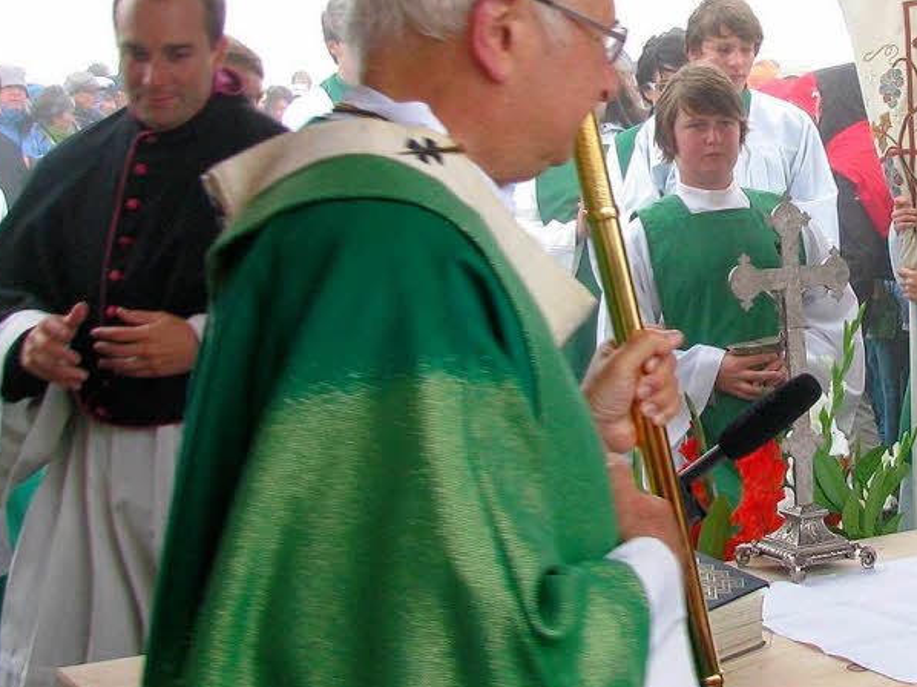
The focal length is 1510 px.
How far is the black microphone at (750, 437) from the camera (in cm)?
180.4
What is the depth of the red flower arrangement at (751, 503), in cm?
260.0
